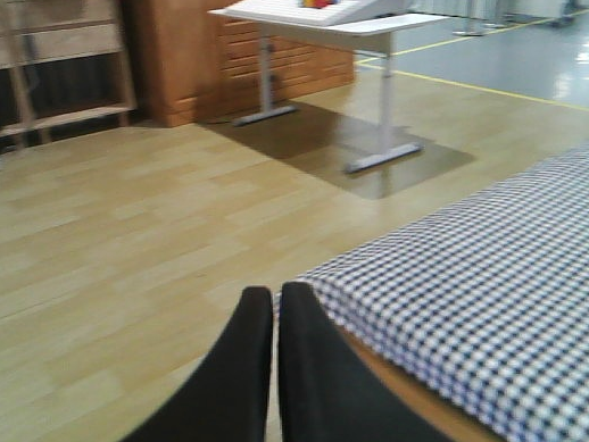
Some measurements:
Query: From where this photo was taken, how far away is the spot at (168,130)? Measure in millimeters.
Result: I'd estimate 3318 mm.
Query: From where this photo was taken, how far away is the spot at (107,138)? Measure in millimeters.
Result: I'd estimate 3212 mm.
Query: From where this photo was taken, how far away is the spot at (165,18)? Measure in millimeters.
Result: I'd estimate 3093 mm.
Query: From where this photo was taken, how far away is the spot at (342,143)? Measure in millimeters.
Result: I'd estimate 3050 mm.
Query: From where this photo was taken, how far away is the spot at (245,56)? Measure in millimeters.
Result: I'd estimate 3546 mm.
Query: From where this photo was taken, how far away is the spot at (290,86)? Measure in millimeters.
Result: I'd estimate 3895 mm.
